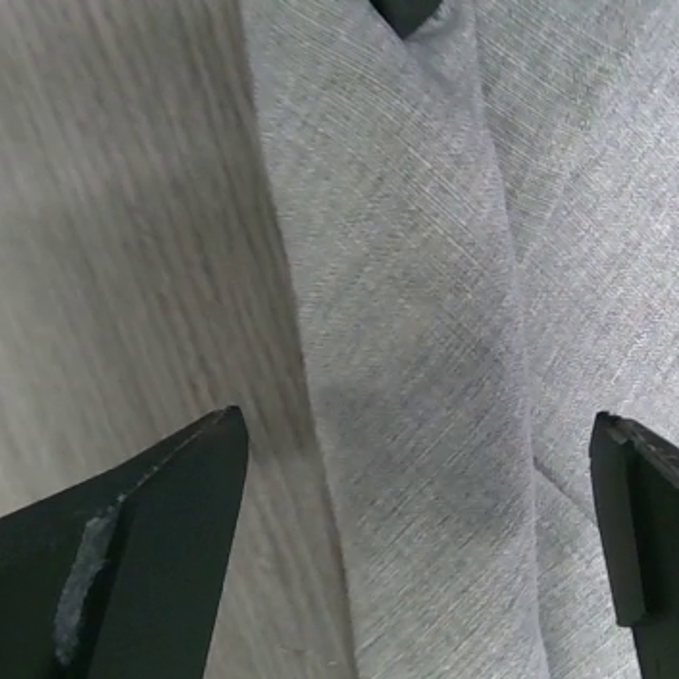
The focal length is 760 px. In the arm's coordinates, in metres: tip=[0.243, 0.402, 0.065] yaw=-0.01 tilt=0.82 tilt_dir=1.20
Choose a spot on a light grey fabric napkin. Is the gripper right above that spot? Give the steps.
Light grey fabric napkin: pixel (620, 191)
Going straight down, the gripper lands at: (393, 418)
Offset right in the picture: about 0.073 m
Offset up in the picture: about 0.053 m
Picture right, in the arm's axes = (cos(yaw), sin(yaw)) = (cos(-0.01), sin(-0.01)) = (1.000, -0.010)
Picture up, in the arm's axes = (-sin(yaw), cos(yaw)) = (0.010, 1.000)
Move = offset right * picture right + offset up * picture up = 0.073 * (1.000, -0.010) + 0.053 * (0.010, 1.000) = (0.074, 0.052) m
Target = tip + move = (0.243, 0.402) + (0.074, 0.052) = (0.317, 0.454) m
Distance to move = sqrt(0.074^2 + 0.052^2) = 0.090 m
Lined up (within 0.02 m)? 0.090 >= 0.02, so no
